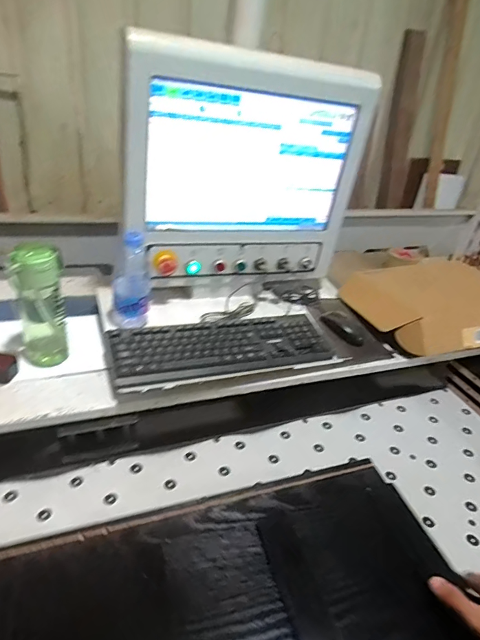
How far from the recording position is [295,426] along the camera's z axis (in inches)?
34.67

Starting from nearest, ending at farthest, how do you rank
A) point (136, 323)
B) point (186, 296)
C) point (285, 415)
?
1. point (136, 323)
2. point (186, 296)
3. point (285, 415)

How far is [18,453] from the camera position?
3.616ft

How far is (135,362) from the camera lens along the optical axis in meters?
0.735

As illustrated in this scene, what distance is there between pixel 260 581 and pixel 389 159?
1952mm

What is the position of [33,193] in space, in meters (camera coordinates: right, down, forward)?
(-0.856, -0.525, 1.753)

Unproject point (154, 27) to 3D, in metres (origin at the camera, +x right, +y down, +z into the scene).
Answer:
(-0.323, -1.101, 1.597)

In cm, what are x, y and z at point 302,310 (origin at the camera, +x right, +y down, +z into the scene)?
(14.8, -2.3, 99.7)

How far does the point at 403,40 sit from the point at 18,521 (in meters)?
2.026

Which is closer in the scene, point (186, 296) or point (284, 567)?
point (284, 567)

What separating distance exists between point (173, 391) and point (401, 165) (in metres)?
1.779

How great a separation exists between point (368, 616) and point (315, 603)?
2.54 inches

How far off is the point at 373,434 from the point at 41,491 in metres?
0.636

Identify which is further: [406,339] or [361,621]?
[406,339]

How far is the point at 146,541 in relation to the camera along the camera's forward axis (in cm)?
57.2

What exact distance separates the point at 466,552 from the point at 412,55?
1.847 m

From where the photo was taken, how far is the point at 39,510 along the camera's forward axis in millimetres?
662

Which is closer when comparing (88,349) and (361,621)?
(361,621)

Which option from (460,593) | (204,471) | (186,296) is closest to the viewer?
(460,593)

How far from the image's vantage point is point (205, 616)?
509 mm

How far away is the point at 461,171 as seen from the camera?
7.815 ft

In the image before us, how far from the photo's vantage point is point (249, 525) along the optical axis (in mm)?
608

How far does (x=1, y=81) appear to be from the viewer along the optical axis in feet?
5.015
